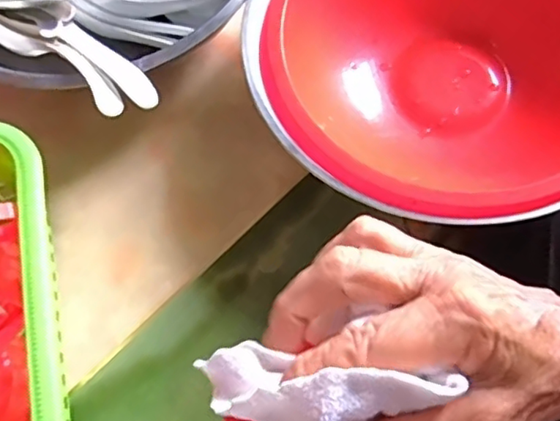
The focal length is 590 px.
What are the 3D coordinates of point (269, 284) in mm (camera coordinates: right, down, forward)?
(-4, 48, 399)

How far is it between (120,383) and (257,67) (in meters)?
0.214

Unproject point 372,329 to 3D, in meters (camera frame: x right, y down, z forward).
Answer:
(0.034, 0.043, 0.214)

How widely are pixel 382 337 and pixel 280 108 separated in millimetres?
194

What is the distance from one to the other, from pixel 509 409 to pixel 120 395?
0.259 metres

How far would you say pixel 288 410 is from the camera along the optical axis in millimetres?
213

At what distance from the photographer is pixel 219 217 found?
0.425 meters

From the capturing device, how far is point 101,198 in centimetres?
44.3

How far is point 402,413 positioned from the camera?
221 mm

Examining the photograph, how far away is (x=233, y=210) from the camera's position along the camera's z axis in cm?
42.5

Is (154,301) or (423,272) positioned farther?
(154,301)

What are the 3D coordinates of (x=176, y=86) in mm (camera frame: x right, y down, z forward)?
(-75, -95, 459)

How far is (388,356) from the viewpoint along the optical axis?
206 millimetres

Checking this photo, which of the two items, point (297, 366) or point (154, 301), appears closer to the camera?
point (297, 366)

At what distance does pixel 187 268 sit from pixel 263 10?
0.180 metres

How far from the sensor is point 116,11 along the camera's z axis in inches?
17.43

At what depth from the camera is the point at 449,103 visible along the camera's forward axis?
0.418 m

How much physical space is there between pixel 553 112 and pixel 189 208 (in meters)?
0.269

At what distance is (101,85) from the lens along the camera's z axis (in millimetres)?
386

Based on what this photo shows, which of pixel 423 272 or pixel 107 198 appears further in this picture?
pixel 107 198

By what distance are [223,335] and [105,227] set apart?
0.114 metres
